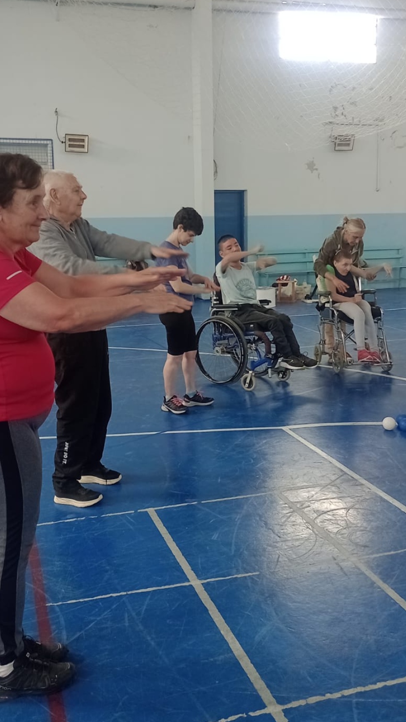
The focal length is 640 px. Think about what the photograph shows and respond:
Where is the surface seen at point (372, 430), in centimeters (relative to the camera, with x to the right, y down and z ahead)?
(102, 42, 386)

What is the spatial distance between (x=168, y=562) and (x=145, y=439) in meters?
1.43

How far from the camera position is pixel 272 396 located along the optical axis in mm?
4693

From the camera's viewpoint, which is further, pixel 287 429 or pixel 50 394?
pixel 287 429

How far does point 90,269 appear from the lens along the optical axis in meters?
2.26

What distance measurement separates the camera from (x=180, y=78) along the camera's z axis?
933cm

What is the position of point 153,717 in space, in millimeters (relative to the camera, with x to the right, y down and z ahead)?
(-126, 911, 1668)

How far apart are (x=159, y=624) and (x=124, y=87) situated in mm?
8680

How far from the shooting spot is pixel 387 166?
10923 mm

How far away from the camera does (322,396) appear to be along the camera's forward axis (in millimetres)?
4639

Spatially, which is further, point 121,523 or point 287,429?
point 287,429

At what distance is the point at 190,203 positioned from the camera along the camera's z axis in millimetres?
9979

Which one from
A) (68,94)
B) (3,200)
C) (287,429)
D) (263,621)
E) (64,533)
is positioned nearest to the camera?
(3,200)

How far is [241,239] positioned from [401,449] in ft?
24.6

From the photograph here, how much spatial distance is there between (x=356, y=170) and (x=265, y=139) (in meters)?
1.80

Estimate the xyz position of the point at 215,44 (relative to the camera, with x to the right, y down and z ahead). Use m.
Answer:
(0.18, -4.67, 9.29)

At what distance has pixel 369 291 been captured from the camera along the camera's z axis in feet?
18.0

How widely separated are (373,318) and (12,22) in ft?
22.1

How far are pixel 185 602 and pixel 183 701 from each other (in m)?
0.45

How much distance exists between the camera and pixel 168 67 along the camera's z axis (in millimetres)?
9394

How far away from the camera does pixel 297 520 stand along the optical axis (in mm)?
2724

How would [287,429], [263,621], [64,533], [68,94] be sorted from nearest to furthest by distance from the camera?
[263,621] → [64,533] → [287,429] → [68,94]

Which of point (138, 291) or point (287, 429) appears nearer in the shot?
point (138, 291)
